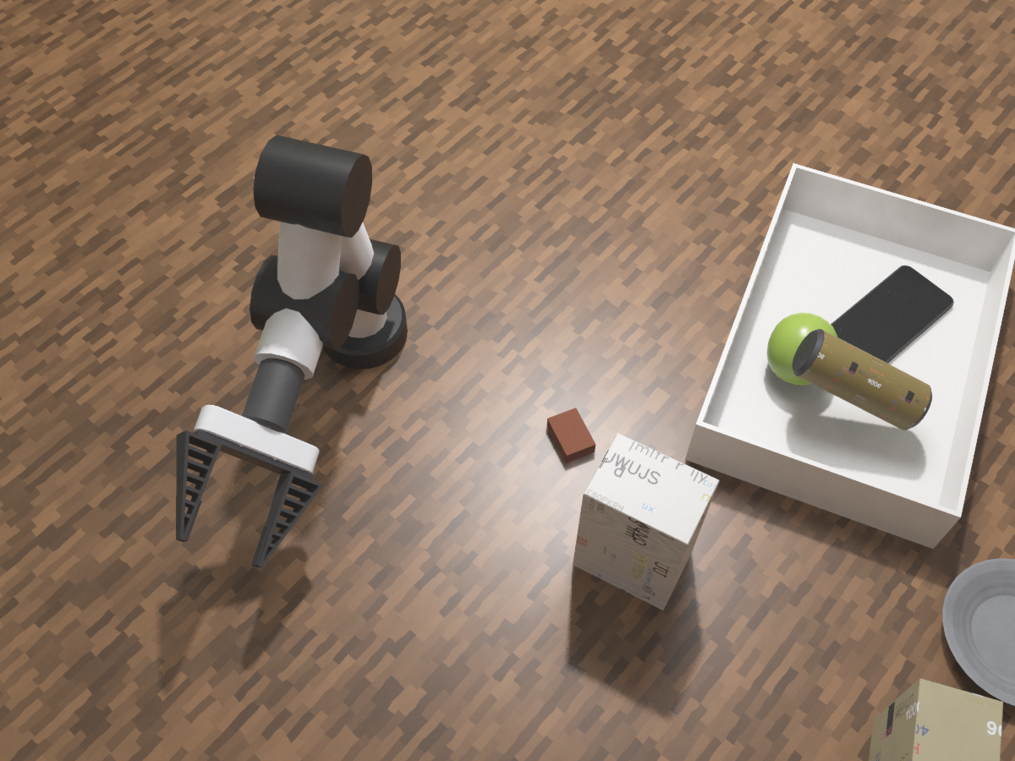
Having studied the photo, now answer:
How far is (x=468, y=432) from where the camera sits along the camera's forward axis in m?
1.130

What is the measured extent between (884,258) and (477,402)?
518mm

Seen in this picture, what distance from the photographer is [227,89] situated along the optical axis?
4.608 ft

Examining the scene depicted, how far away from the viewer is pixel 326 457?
1113 millimetres

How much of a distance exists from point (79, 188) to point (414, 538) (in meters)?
0.636

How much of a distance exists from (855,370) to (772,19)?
2.165ft

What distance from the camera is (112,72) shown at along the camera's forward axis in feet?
4.660

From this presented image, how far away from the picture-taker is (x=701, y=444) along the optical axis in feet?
3.533

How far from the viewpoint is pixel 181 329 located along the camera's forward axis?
1199 mm

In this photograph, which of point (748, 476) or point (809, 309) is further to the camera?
point (809, 309)

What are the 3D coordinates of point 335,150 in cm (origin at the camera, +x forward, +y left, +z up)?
(91.6, 14.9, 19.8)

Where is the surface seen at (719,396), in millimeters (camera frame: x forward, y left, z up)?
(1152, -230, -18)

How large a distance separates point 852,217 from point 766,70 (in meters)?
0.286

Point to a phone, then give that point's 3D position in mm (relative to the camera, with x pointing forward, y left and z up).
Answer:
(893, 314), at (1202, -437, 75)

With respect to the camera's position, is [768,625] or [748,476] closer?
[768,625]

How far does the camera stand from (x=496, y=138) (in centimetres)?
135.9

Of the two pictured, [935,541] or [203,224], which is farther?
[203,224]

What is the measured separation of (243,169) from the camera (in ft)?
4.359

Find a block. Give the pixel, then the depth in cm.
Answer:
(571, 435), 110.9 cm
